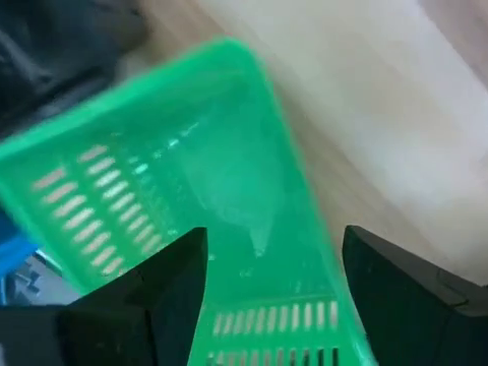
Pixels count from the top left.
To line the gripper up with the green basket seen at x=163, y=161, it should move 6 cm to the left and 0 cm up.
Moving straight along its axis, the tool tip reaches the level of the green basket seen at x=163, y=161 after 8 cm.
